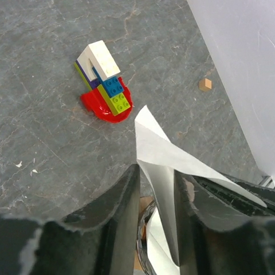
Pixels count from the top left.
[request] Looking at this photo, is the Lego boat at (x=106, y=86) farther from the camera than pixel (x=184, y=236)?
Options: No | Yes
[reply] Yes
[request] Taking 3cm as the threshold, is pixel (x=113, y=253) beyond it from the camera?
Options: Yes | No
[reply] Yes
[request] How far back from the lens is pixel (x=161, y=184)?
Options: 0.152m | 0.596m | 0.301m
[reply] 0.152m
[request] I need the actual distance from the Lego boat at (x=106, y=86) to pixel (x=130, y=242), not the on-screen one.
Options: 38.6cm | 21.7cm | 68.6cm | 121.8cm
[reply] 38.6cm
